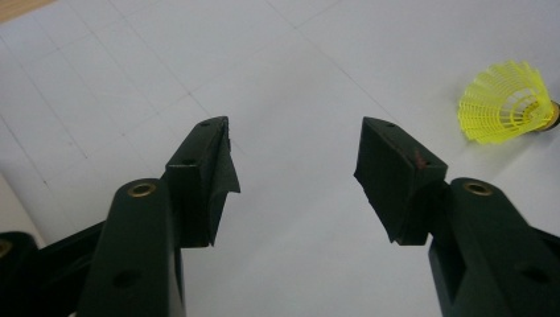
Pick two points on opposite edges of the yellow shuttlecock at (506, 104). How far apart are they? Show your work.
Physical size ~ 5.9 cm
Endpoints: (496, 65), (515, 137)
Apparent size = sqrt((515 - 496)**2 + (137 - 65)**2) = 74 px
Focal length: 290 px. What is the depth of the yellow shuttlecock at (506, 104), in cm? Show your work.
Depth = focal length * physical size / apparent size = 290 * 5.9 / 74 = 23.1 cm
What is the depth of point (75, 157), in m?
0.209
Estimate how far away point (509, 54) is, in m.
0.291
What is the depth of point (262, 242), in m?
0.200
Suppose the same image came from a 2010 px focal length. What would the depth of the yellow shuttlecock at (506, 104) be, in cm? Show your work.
Depth = focal length * physical size / apparent size = 2010 * 5.9 / 74 = 160.3 cm
